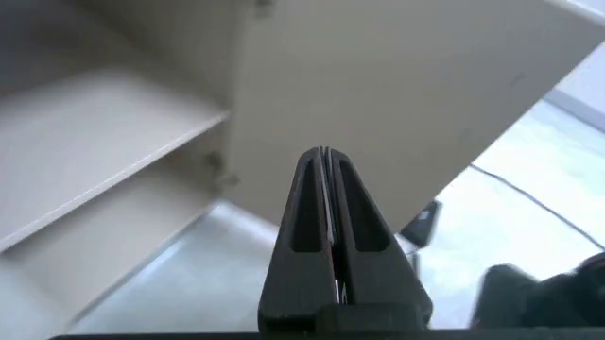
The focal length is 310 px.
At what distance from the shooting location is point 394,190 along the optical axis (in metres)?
0.532

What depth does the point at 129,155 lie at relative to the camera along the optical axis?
0.462 m

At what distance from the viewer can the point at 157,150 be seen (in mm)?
481

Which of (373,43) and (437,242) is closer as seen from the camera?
(373,43)

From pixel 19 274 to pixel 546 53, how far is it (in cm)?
87.5

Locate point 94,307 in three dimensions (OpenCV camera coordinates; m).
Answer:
(-0.457, 0.300, 0.667)

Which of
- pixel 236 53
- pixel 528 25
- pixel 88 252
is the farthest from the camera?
pixel 88 252

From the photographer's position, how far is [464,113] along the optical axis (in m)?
0.398

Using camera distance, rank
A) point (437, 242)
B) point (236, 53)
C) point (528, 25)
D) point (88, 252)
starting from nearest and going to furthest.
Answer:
point (528, 25) → point (236, 53) → point (88, 252) → point (437, 242)

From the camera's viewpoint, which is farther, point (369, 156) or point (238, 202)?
point (238, 202)

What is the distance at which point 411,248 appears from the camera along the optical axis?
99.5 centimetres

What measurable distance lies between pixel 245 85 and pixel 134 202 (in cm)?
41.2

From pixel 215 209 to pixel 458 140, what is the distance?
682 millimetres

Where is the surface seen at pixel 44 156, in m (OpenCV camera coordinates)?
(-0.360, -0.022, 0.425)

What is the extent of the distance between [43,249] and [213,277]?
1.184 feet

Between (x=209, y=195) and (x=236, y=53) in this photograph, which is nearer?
(x=236, y=53)

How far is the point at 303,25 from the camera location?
398 millimetres

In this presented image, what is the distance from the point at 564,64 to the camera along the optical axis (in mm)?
323

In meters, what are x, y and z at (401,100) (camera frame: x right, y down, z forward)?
(0.136, -0.098, 0.418)

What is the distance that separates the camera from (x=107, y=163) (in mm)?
444

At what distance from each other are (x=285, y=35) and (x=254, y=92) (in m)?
0.118

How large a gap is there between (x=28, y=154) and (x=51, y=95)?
0.125 m

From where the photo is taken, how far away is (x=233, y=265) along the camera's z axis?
0.822 meters
